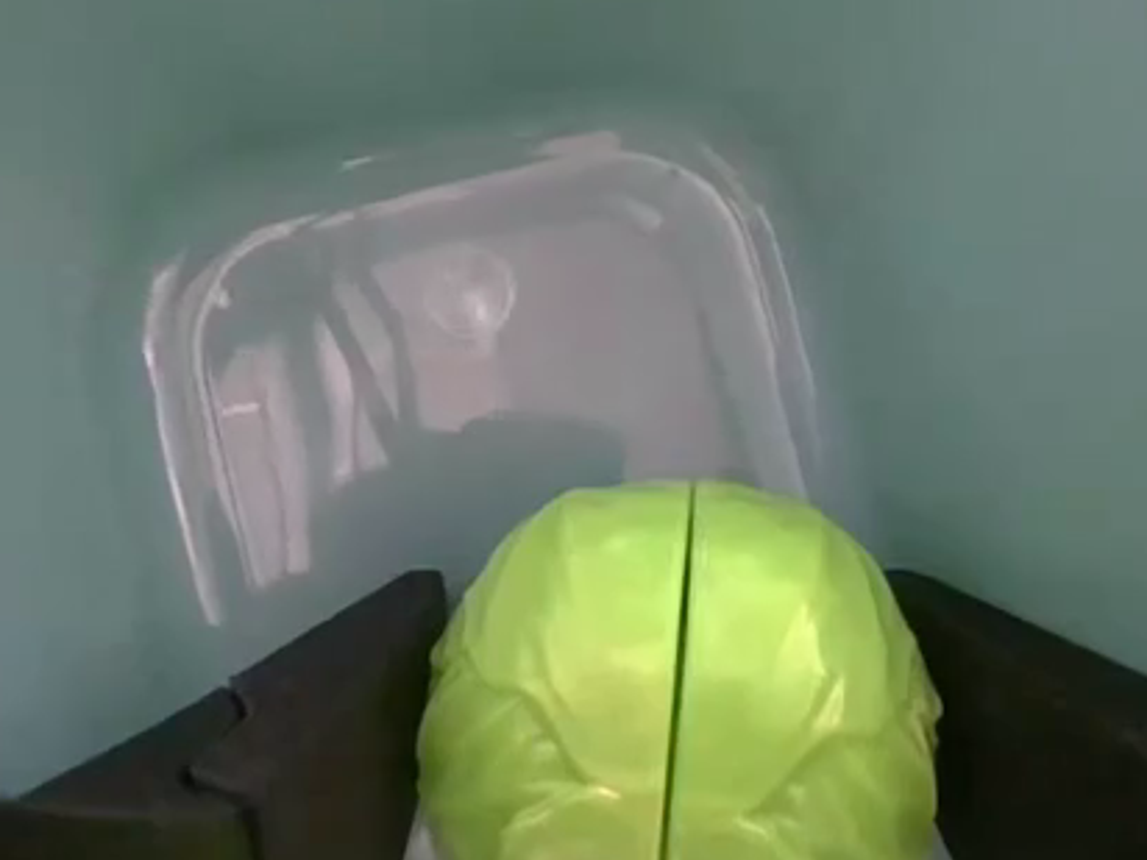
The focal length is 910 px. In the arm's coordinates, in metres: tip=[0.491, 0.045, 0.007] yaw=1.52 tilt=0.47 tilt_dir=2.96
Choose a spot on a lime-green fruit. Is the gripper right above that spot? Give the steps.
Lime-green fruit: pixel (683, 708)
Spot straight below the gripper: (666, 618)
Offset right in the picture ≈ -0.003 m
Offset up in the picture ≈ -0.006 m
Picture right, in the arm's axes = (cos(yaw), sin(yaw)) = (cos(1.52), sin(1.52)) = (0.051, 0.999)
Picture up, in the arm's axes = (-sin(yaw), cos(yaw)) = (-0.999, 0.051)
Move = offset right × picture right + offset up × picture up = -0.003 × (0.051, 0.999) + (-0.006) × (-0.999, 0.051) = (0.006, -0.003) m
New position = tip + move = (0.491, 0.045) + (0.006, -0.003) = (0.497, 0.042) m
Length of the move = √(0.006² + (-0.003)²) = 0.007 m
Lined up (within 0.02 m)? 0.007 < 0.02, so yes
